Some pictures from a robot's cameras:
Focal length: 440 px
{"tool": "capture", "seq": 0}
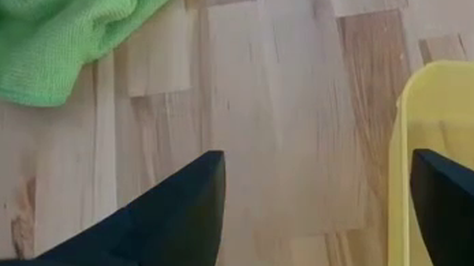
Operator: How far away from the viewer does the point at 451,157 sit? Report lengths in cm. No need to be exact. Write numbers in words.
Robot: Twenty-two centimetres.
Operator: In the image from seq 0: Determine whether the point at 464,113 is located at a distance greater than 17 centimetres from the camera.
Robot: Yep.
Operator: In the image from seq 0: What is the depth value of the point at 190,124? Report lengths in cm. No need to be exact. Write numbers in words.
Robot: Twenty-four centimetres.
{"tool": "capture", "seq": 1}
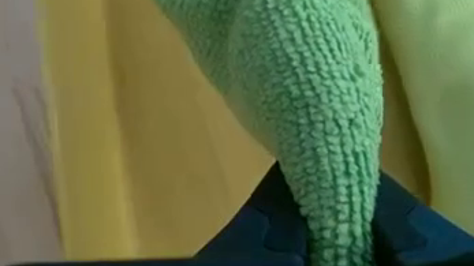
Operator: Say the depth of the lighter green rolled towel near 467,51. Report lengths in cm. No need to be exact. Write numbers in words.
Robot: Fifteen centimetres.
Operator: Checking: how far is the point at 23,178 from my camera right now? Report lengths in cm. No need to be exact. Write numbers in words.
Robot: Fourteen centimetres.
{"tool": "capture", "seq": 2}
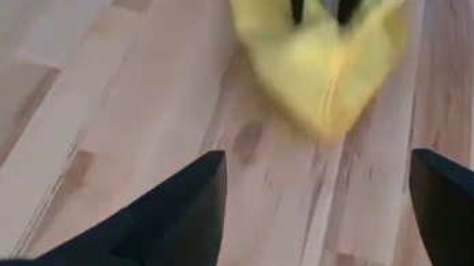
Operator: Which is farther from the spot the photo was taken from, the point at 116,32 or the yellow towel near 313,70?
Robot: The point at 116,32.
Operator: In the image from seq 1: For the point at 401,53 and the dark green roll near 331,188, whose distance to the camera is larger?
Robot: The point at 401,53.
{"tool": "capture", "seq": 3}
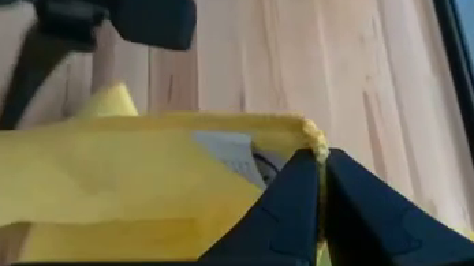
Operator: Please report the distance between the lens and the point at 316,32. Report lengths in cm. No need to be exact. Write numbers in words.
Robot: Forty-five centimetres.
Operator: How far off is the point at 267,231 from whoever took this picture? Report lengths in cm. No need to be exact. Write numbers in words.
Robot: Seven centimetres.
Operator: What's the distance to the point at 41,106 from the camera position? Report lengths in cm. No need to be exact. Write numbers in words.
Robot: Thirty-four centimetres.
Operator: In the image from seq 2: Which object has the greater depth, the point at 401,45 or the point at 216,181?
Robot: The point at 401,45.
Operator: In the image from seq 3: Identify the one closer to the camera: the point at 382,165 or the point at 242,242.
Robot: The point at 242,242.
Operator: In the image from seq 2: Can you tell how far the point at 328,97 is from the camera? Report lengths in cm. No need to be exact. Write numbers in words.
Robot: Twenty-nine centimetres.
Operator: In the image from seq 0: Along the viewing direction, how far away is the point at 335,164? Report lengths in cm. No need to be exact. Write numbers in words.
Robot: Twenty-three centimetres.
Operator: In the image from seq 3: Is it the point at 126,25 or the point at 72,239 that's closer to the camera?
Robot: The point at 126,25.
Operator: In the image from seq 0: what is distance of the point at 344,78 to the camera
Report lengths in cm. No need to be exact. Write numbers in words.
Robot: Twenty-four centimetres.
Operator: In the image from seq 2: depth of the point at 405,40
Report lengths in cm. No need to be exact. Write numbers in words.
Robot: Thirty-four centimetres.
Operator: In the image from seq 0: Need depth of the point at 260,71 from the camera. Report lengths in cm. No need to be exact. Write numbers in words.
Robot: Twenty-five centimetres.
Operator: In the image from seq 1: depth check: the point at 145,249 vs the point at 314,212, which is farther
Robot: The point at 145,249.
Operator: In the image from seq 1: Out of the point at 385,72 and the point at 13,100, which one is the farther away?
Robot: The point at 385,72.
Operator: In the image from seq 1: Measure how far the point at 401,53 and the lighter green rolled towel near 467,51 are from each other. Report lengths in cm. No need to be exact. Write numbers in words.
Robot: Two centimetres.
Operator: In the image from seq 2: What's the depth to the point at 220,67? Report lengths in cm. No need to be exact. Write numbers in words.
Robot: Thirty-three centimetres.
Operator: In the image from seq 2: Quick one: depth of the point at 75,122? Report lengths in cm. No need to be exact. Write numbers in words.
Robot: Thirty-two centimetres.
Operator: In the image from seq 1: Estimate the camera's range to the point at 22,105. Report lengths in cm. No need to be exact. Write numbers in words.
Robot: Fourteen centimetres.
